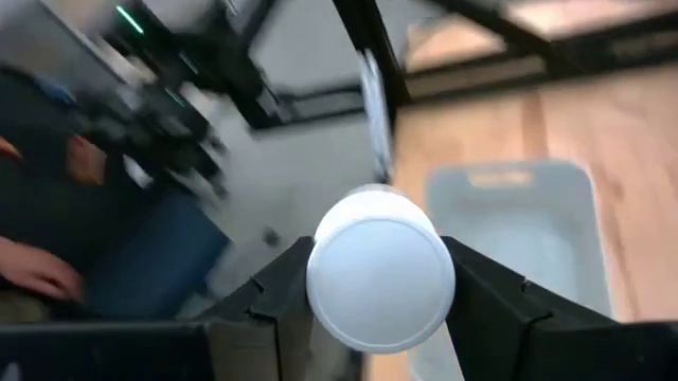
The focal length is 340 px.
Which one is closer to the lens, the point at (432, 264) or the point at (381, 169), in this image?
point at (432, 264)
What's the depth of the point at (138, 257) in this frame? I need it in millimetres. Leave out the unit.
1028
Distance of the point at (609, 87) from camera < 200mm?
No.
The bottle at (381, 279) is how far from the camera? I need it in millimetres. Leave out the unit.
84
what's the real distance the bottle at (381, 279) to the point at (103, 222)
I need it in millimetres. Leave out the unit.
1169
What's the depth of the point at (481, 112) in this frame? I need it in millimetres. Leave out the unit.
453
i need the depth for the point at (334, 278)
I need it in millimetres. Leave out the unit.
85
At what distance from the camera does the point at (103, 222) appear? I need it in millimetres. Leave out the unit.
1009
